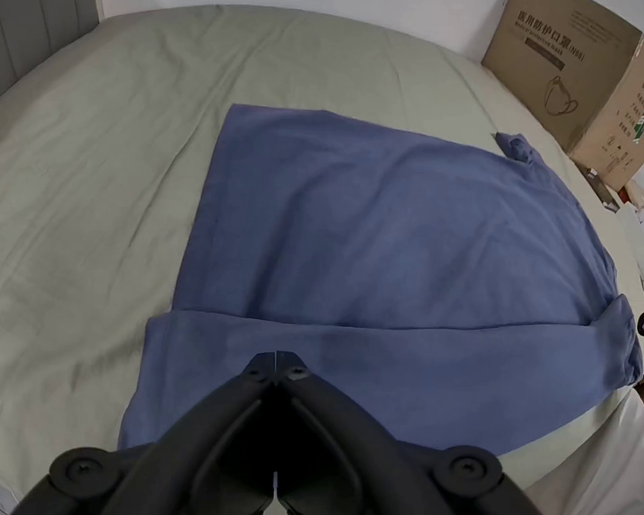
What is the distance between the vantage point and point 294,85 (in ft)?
1.176

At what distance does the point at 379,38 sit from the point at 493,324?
31.44 inches

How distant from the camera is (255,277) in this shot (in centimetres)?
19.6

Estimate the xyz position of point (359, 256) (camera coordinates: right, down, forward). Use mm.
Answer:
(30, -1, 229)

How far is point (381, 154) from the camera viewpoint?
1.015 ft

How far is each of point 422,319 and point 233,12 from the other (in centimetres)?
90.5

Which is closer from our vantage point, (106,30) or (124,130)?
(124,130)

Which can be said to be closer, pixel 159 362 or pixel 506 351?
pixel 159 362

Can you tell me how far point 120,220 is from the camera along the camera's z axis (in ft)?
0.626

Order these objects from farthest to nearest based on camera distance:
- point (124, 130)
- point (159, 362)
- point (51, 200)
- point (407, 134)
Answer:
point (407, 134) > point (124, 130) > point (51, 200) > point (159, 362)

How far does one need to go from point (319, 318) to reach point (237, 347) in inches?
2.32

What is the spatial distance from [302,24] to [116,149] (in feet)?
2.080

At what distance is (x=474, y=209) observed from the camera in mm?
304

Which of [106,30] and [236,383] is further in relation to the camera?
[106,30]

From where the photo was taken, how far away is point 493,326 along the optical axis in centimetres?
22.7

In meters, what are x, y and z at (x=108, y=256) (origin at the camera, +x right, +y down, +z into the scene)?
(-0.162, 0.002, 0.173)

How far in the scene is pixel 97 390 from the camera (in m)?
0.127

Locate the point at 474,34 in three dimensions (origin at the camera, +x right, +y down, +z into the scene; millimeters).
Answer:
(663, -862, 793)

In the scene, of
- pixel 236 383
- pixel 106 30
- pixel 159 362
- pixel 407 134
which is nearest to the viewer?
pixel 236 383

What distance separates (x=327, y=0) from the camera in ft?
2.261

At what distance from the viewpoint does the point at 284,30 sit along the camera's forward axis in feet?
1.699

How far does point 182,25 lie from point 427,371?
0.816 m

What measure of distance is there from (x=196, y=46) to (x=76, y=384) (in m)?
0.572
